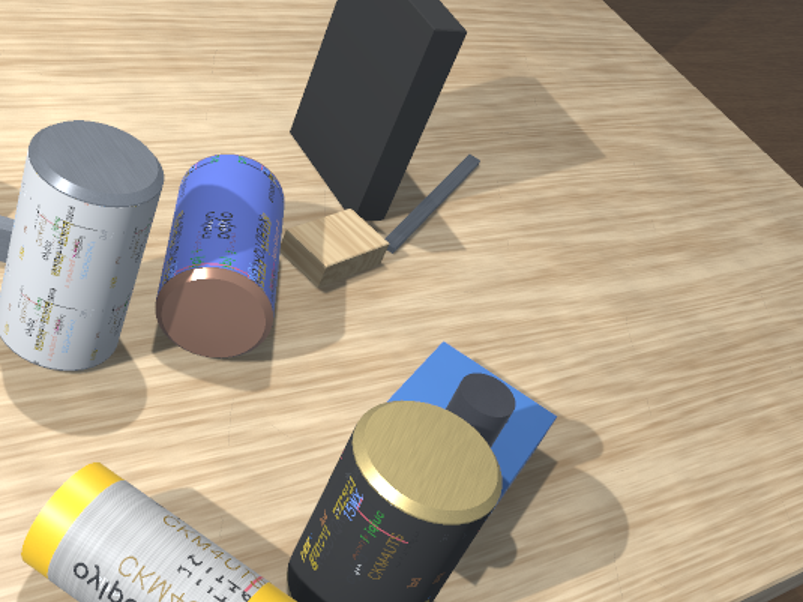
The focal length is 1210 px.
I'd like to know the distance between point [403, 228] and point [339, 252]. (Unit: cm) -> 9
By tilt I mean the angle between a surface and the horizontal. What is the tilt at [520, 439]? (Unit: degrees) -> 0
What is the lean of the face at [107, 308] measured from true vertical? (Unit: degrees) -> 0
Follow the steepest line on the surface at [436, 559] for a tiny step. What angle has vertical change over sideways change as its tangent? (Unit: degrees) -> 90
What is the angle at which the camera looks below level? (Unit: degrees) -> 36
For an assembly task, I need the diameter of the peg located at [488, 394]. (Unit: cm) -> 3
